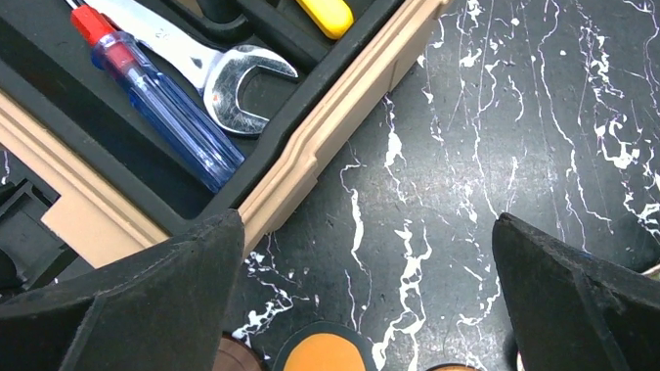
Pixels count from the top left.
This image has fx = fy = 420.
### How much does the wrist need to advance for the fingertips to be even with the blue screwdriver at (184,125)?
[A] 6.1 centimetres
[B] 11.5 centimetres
A

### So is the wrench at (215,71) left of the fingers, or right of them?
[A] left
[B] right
A

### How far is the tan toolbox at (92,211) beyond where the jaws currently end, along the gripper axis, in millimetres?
10 millimetres.

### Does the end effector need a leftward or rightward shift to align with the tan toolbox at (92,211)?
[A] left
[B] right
A

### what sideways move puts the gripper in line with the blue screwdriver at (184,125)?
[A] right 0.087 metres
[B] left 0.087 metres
B

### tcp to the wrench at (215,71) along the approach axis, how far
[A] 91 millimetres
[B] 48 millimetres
A

